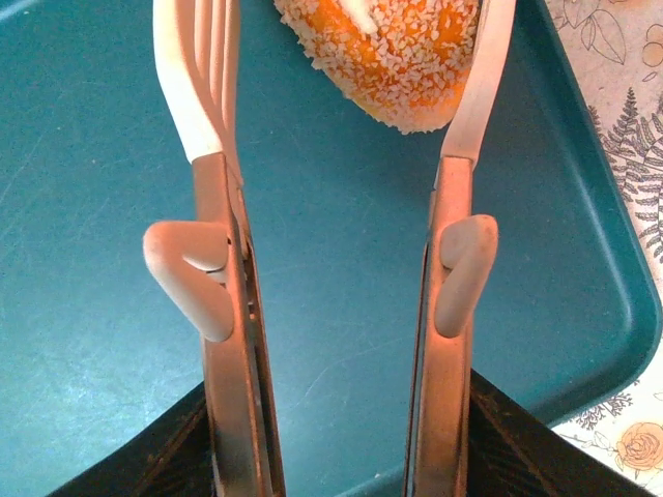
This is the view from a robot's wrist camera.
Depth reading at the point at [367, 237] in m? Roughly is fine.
Roughly 0.17 m.
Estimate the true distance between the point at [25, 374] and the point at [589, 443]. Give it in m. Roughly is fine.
Straight line: 0.27 m.
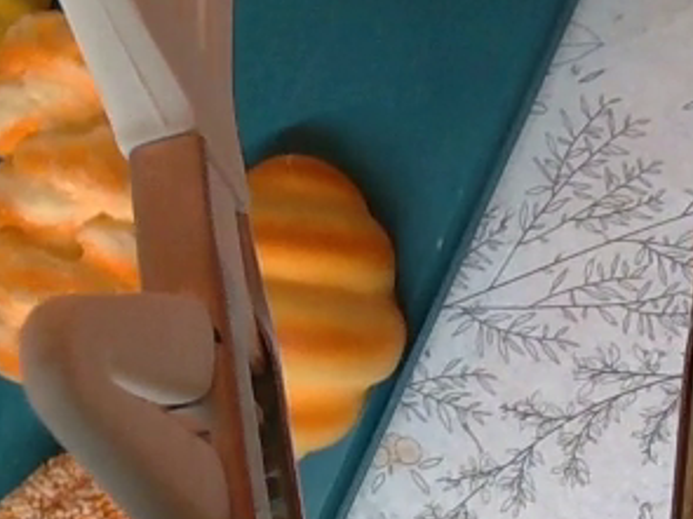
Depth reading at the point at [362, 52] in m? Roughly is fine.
Roughly 0.29 m.
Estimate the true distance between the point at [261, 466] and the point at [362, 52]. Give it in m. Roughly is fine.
Straight line: 0.22 m.
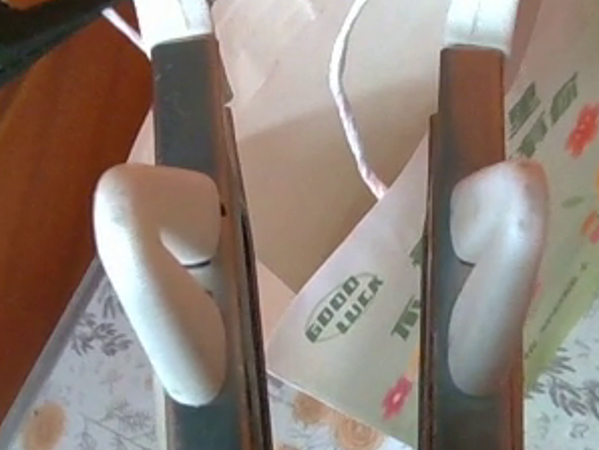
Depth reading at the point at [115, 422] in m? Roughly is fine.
Roughly 0.62 m.
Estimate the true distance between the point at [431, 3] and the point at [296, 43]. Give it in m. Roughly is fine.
Straight line: 0.08 m.
